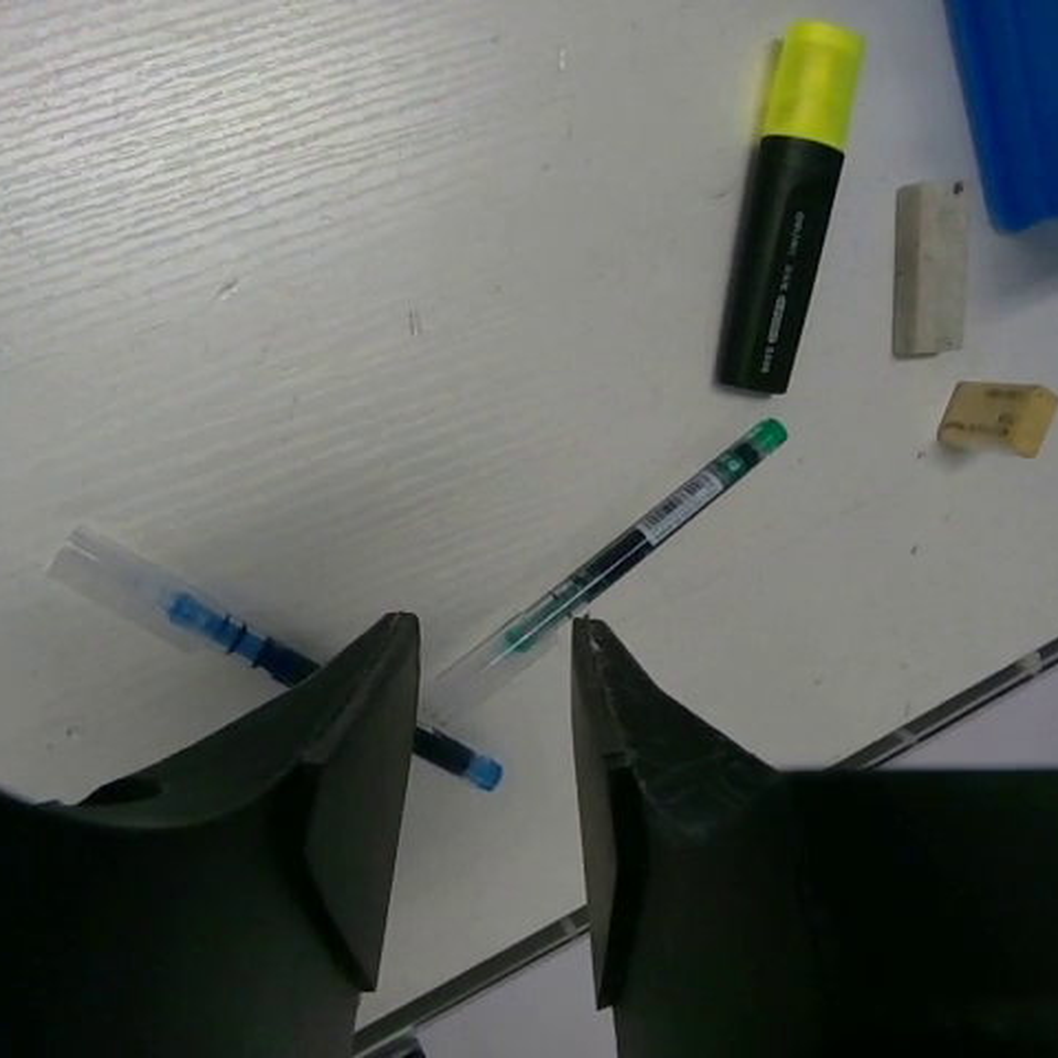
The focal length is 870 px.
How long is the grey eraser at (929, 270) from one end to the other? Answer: 0.054 metres
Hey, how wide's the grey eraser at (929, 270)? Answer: 0.023 metres
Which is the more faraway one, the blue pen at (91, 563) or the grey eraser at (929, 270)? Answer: the grey eraser
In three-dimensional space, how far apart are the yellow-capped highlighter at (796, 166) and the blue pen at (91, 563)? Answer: 0.224 metres
